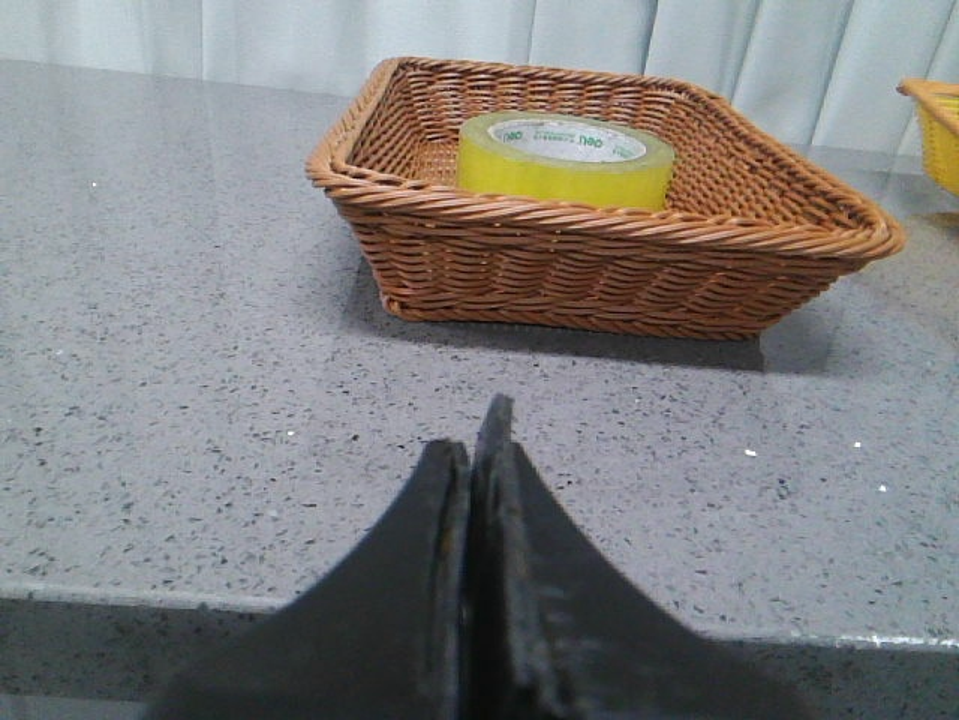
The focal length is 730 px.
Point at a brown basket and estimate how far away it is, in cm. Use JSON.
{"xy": [598, 276], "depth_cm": 29.5}
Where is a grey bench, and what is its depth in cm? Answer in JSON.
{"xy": [179, 375], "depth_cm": 26.6}
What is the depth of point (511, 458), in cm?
11.0
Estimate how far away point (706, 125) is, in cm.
49.8
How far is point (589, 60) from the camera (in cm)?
72.9
